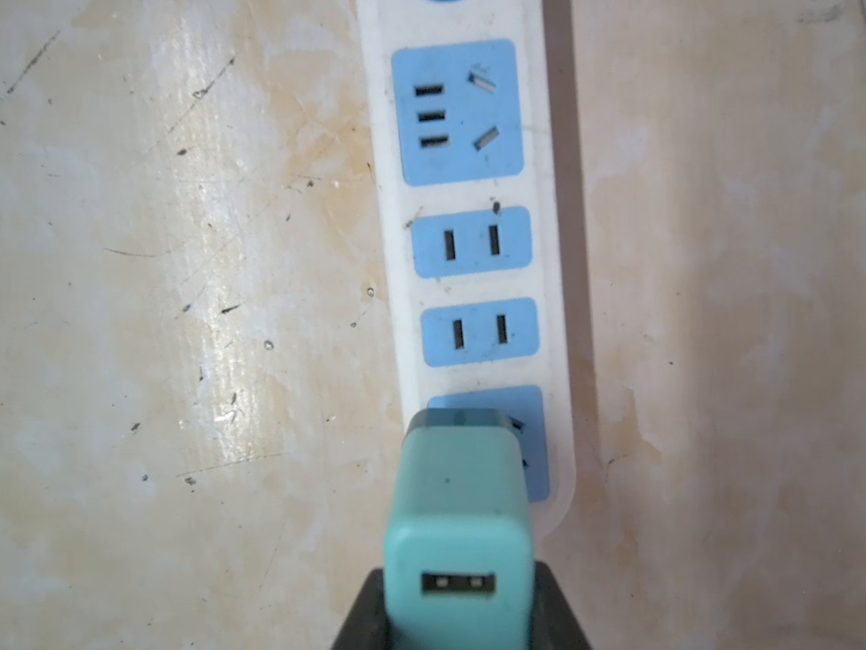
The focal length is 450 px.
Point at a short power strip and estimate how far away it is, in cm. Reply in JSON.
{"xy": [452, 17], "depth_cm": 12.3}
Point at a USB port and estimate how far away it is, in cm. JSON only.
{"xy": [438, 582], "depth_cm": 7.5}
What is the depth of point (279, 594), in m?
0.168
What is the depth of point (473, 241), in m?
0.129
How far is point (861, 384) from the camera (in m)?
0.168
